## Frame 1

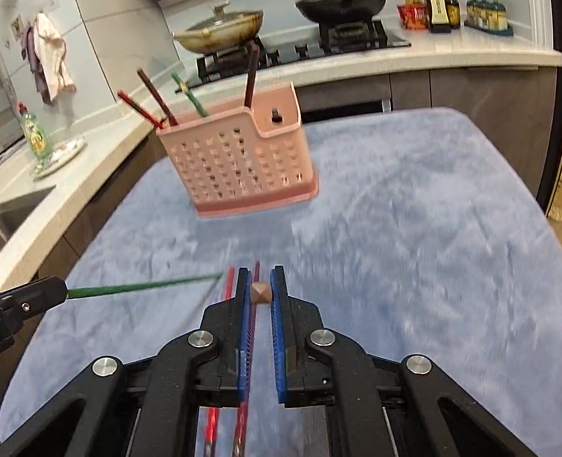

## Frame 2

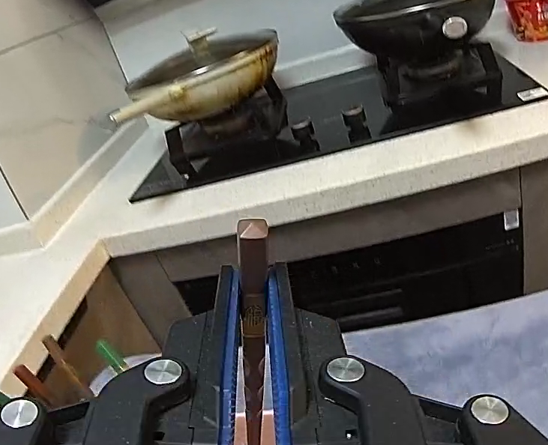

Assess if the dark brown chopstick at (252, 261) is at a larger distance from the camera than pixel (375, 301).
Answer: No
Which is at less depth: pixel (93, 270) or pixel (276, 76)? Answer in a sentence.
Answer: That would be pixel (93, 270).
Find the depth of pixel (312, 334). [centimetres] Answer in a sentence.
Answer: I'd say 9.7 centimeters.
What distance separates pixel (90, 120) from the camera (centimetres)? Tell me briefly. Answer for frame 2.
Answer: Close to 100.1 centimeters.
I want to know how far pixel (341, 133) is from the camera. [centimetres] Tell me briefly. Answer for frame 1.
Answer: About 53.4 centimeters.
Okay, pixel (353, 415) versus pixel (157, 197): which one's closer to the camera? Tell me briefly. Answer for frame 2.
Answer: Going with pixel (353, 415).
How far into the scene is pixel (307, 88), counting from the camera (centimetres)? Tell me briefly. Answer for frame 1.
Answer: 76.7 centimeters, roughly.
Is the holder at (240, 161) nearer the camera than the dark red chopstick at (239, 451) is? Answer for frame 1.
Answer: No
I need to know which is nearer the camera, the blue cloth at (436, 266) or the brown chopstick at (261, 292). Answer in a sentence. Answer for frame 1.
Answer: The brown chopstick is the nearer one.
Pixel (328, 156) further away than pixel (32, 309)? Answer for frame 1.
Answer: Yes
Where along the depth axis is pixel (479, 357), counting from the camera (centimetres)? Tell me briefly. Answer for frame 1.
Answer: 20.0 centimeters from the camera.
